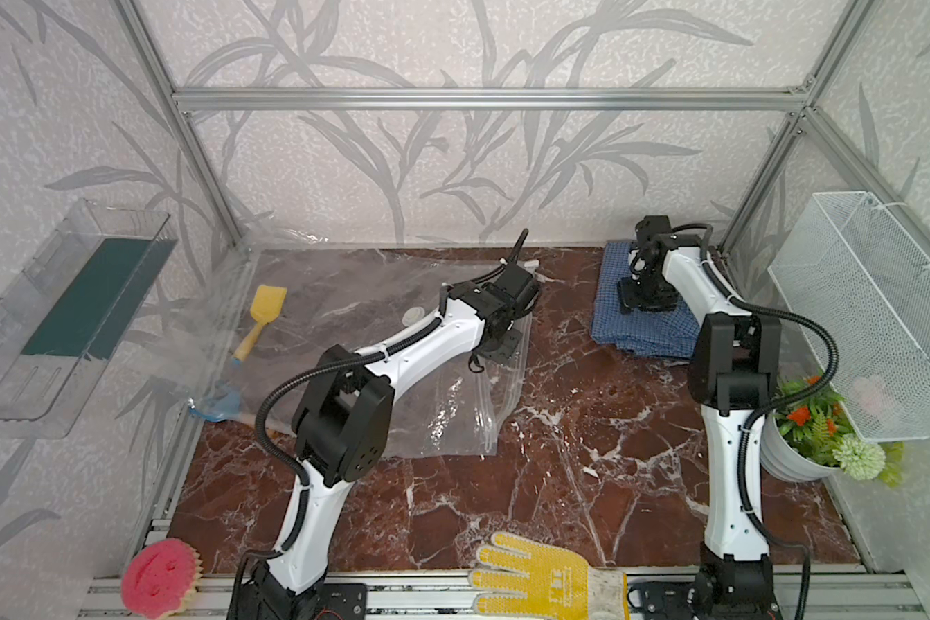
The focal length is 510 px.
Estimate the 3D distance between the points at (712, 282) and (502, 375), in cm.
43.5
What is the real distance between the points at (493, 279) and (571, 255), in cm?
50.6
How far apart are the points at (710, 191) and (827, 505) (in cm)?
65.6
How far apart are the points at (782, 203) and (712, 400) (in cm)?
62.6
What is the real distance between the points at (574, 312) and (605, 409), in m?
0.23
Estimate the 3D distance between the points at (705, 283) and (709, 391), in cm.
16.0
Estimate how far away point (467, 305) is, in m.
0.68
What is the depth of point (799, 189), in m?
1.02
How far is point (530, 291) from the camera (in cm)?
77.4
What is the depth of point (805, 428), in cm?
78.4
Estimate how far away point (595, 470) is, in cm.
88.8
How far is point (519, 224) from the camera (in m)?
1.22
